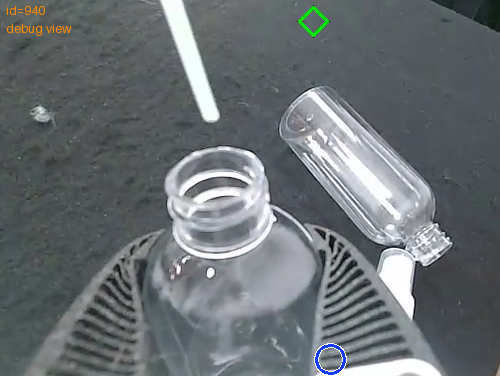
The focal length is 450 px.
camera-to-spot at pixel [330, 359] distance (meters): 0.087
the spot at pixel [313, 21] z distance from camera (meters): 0.380
